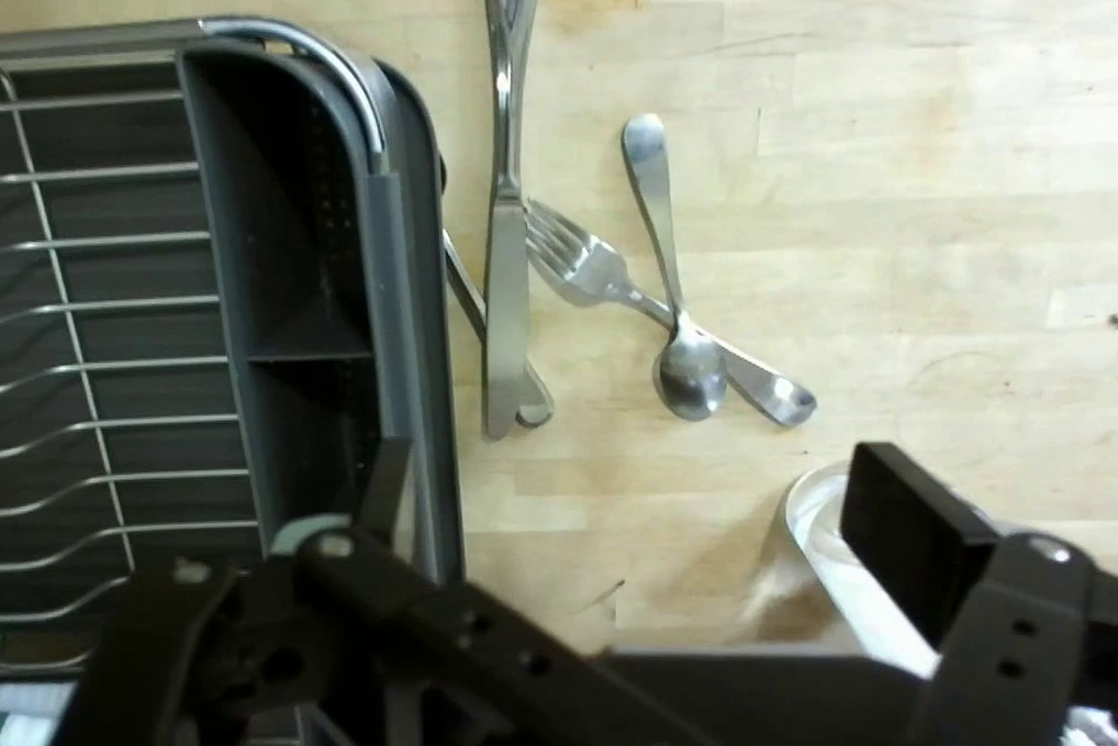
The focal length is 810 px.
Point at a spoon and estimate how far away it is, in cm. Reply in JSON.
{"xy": [690, 370], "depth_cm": 43.4}
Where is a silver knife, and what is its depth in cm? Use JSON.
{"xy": [514, 43], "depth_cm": 38.2}
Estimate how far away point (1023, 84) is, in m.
0.379
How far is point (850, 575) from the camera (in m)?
0.437
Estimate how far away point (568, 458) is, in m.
0.461
